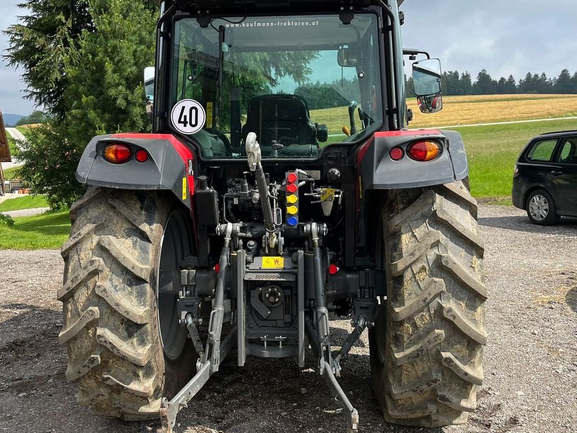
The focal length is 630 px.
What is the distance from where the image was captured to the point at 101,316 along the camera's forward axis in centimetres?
310

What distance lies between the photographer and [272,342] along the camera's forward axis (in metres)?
3.62

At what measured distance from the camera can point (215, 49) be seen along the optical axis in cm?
390

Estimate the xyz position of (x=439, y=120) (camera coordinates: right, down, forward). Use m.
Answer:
(12.51, -7.94, 52.48)

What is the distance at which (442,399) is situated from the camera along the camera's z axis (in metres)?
3.12

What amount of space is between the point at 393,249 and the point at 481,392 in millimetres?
1576

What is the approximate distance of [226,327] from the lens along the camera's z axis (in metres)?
4.14

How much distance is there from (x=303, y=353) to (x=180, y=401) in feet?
2.36

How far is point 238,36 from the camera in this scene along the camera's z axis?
388 cm

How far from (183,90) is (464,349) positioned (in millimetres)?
2271

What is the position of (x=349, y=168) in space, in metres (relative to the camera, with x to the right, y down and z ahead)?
(0.36, -0.29, 3.76)

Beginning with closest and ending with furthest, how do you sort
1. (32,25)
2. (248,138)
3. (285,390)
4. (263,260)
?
(248,138)
(263,260)
(285,390)
(32,25)

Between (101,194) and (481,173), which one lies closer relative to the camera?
(101,194)

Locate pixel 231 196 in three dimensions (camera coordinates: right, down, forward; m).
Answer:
(-0.34, -0.12, 3.78)

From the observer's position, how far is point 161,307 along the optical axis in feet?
12.2

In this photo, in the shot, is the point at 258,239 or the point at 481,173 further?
the point at 481,173

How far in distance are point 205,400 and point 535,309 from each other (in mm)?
3907

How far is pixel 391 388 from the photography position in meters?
3.17

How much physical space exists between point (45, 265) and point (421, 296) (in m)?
7.95

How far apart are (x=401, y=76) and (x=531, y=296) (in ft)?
13.1

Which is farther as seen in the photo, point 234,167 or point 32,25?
point 32,25

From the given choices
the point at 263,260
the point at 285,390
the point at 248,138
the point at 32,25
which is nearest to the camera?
the point at 248,138

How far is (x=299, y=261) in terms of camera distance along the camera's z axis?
3.39 metres
